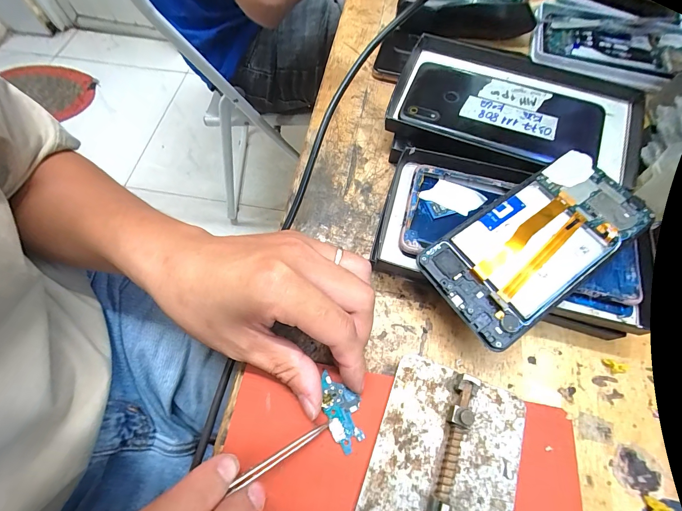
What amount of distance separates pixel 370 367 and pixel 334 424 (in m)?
0.04

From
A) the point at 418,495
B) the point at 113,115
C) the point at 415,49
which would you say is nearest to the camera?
the point at 418,495

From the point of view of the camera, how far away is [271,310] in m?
0.16

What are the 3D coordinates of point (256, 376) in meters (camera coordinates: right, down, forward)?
(-0.053, 0.077, 0.206)

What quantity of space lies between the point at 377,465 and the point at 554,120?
0.27 m

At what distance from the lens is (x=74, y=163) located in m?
0.29

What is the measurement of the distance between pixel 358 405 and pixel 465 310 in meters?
0.09

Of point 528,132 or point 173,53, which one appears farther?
point 173,53

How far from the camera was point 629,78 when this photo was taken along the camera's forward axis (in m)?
0.29

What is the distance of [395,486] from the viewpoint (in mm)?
181

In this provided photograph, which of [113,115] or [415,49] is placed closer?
[415,49]

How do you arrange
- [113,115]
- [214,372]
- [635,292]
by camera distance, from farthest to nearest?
[113,115] → [214,372] → [635,292]

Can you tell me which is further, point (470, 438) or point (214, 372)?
point (214, 372)

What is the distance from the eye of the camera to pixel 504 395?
0.20m

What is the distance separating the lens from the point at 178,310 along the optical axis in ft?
0.60

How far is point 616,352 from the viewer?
21.8cm

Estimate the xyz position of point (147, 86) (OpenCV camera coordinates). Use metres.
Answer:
(-0.767, -0.669, 1.293)

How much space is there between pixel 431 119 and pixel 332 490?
261mm

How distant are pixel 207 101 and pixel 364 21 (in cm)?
105.8

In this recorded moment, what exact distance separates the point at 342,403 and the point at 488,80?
0.27 meters

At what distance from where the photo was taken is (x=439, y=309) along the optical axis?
231 mm

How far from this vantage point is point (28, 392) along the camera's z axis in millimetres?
230

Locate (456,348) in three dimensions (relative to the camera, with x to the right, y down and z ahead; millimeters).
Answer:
(78, 63, 221)
